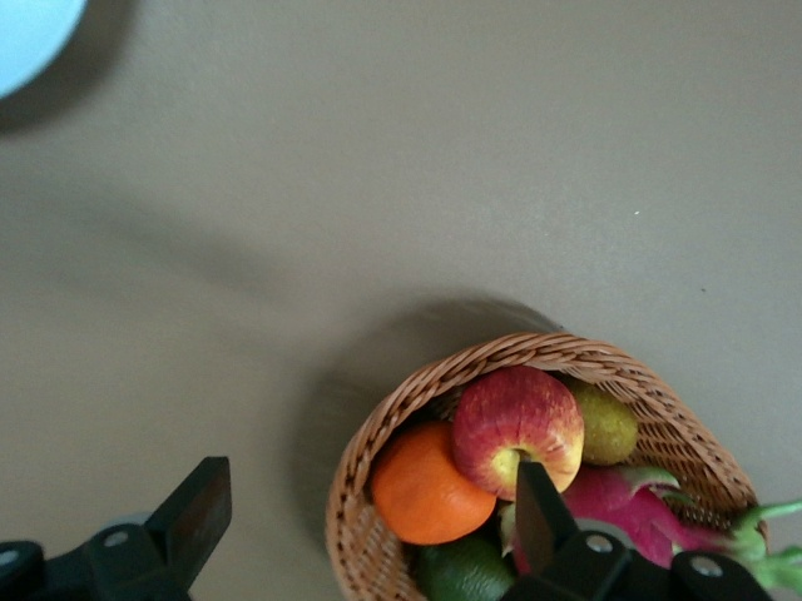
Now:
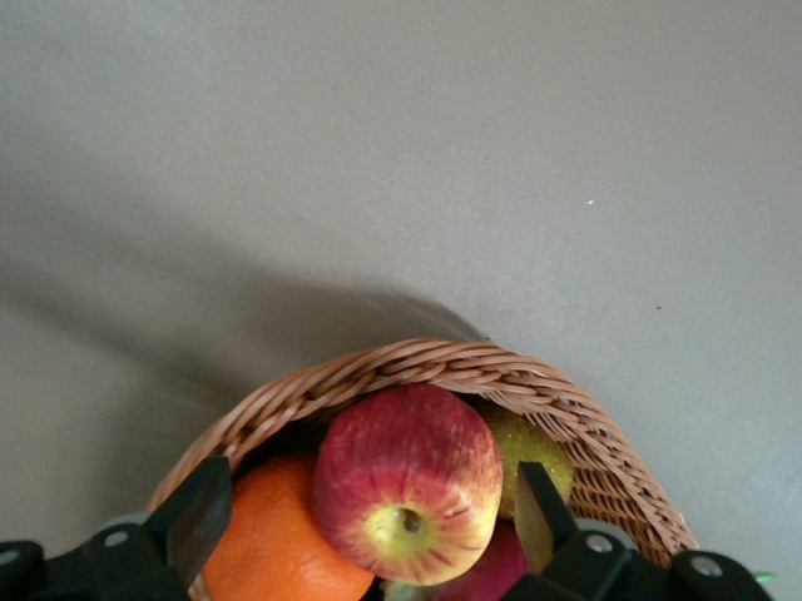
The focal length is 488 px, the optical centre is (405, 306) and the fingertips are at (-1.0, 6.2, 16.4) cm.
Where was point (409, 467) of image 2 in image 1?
[521, 420]
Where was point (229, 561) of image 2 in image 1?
[398, 494]
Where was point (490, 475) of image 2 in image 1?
[575, 423]
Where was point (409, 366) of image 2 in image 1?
[510, 353]
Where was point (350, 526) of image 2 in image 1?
[482, 463]
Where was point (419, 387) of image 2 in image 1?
[519, 368]
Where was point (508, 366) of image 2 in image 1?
[581, 348]
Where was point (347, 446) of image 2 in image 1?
[477, 410]
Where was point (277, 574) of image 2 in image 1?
[433, 499]
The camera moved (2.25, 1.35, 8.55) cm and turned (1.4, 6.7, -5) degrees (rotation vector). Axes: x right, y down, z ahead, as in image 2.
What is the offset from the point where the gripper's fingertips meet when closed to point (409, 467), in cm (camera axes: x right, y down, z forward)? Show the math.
Match in image 1: (521, 420)
Lens distortion: small
Corrected for the turn = (521, 420) rotated by (-1.4, -6.7, 5) degrees = (452, 437)
Shift in x = 452 - 409 = 43 px
Pixels from centre = 452 - 405 = 47 px
Depth = (focal length * move right - pixels from centre * move ahead) / shift = (488 * 2.25 - 47 * 8.55) / 43 = (1098 - 401.85) / 43 = 696.15 / 43 = 16.2 cm
Right of the camera = (x - centre x) * depth / focal length = (409 - 405) * 16.2 / 488 = 0.1 cm
Down from the camera = (y - centre y) * depth / focal length = (467 - 306) * 16.2 / 488 = 5.3 cm
From the fingertips = (right, down, depth) - fingertips = (0.1, 5.3, 16.2) - (-1.0, 6.2, 16.4) = (1.1, -0.9, -0.2) cm
Would closing now pinch that exact spot? yes
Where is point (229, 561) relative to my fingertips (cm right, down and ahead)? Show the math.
Match in image 1: (398, 494)
Lens distortion: small
Corrected for the turn = (398, 494) rotated by (-1.4, -6.7, 5) degrees = (323, 506)
Shift in x = 323 - 229 = 94 px
Pixels from centre = 323 - 405 = -82 px
Depth = (focal length * move right - pixels from centre * move ahead) / shift = (488 * 2.25 - (-82) * 8.55) / 94 = (1098 - (-701.1)) / 94 = 1799.1 / 94 = 19.1 cm
Right of the camera = (x - centre x) * depth / focal length = (229 - 405) * 19.1 / 488 = -6.9 cm
Down from the camera = (y - centre y) * depth / focal length = (561 - 306) * 19.1 / 488 = 10.0 cm
From the fingertips = (right, down, depth) - fingertips = (-6.9, 10.0, 19.1) - (-1.0, 6.2, 16.4) = (-5.9, 3.8, 2.7) cm
Would closing now pinch that exact spot? no
